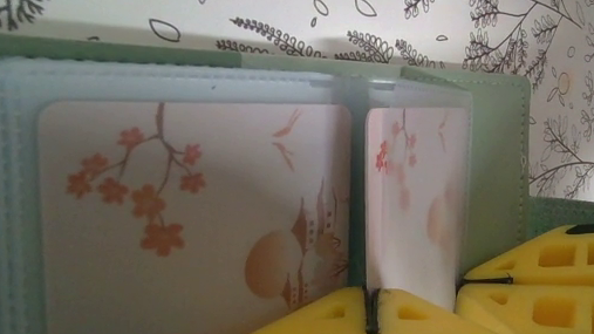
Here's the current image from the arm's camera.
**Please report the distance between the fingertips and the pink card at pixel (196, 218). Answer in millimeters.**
About 42 millimeters

